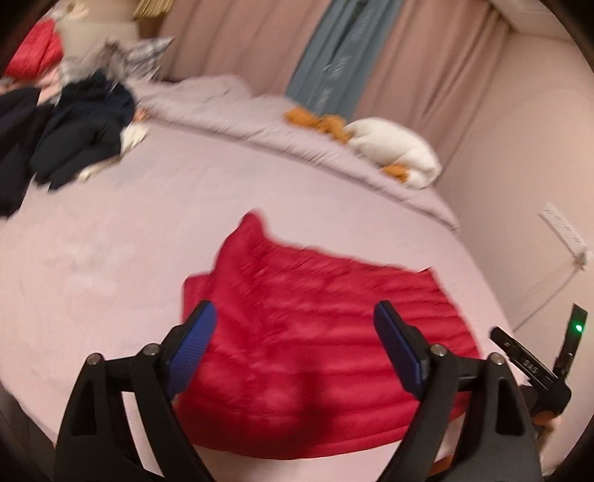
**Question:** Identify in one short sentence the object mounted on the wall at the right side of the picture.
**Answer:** It is a white power strip or outlet with a cable plugged in.

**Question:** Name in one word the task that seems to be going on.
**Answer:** Folding

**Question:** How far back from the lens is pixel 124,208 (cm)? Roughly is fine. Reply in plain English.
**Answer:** 31 centimetres from the camera.

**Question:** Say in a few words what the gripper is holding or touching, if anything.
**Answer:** Nothing clearly held

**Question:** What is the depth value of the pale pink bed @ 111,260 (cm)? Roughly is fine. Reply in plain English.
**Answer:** It's 24 centimetres away.

